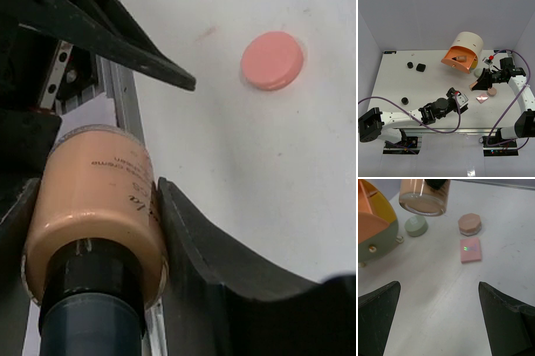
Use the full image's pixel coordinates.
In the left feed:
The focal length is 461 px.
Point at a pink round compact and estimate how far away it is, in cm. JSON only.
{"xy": [272, 60], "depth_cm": 42.2}
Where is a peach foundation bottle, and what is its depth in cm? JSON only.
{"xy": [94, 192], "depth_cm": 11.1}
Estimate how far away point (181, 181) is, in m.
0.456
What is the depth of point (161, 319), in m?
0.417
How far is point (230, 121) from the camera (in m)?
0.446
